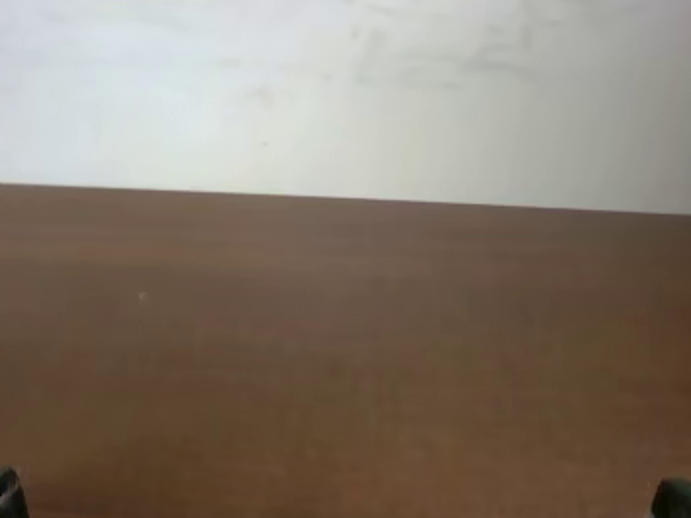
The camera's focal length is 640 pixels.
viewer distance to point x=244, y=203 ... 61.3 centimetres
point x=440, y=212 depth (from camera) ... 60.6 centimetres
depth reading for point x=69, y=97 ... 59.2 centimetres
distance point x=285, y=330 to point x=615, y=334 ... 22.7 centimetres
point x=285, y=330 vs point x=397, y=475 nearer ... point x=397, y=475
